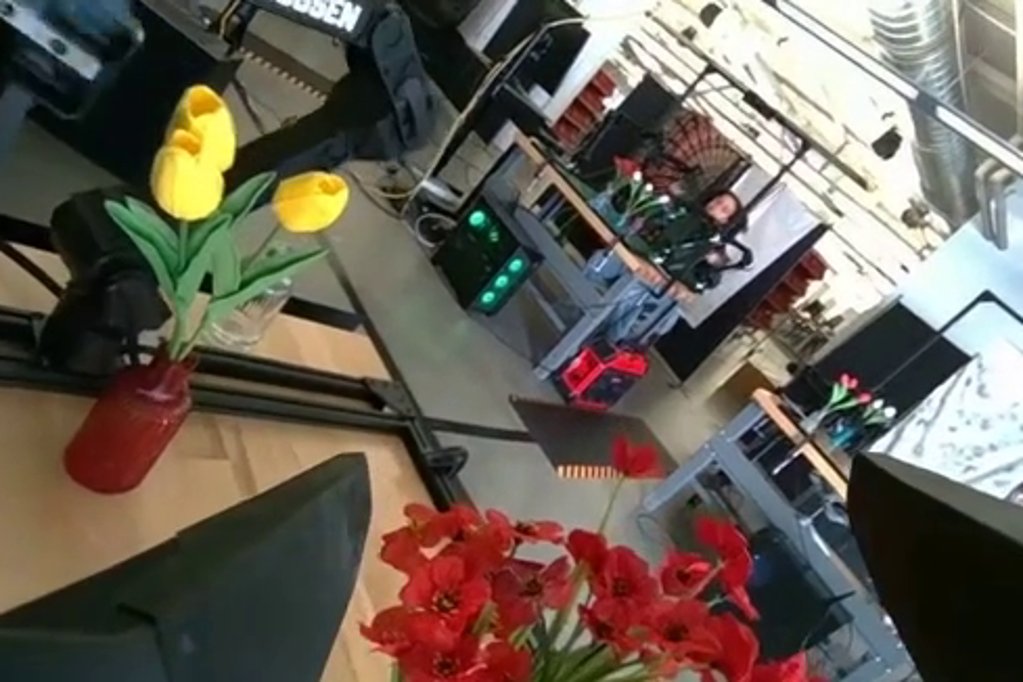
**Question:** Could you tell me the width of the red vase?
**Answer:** 5.8 centimeters

